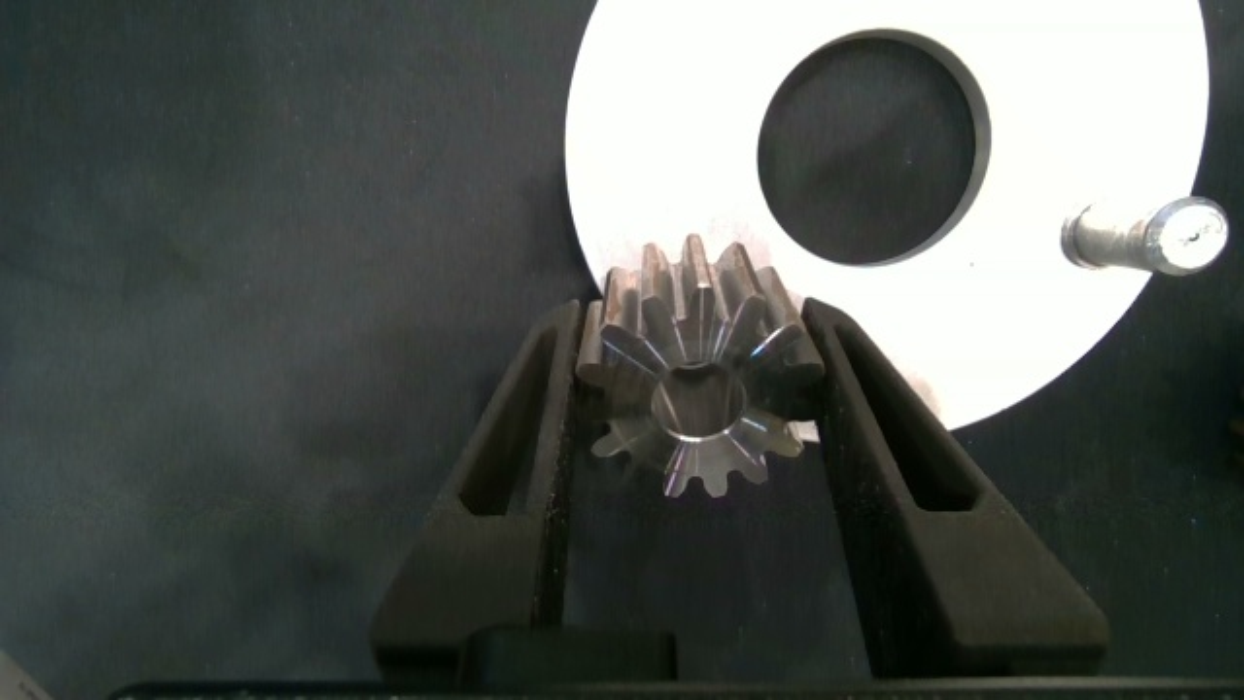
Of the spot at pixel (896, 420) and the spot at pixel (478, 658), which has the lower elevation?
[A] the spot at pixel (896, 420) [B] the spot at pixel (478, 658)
[A] the spot at pixel (896, 420)
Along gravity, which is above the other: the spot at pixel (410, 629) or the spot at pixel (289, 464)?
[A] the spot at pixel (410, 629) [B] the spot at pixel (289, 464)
[A] the spot at pixel (410, 629)
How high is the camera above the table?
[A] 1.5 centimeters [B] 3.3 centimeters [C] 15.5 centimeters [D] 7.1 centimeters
[C] 15.5 centimeters
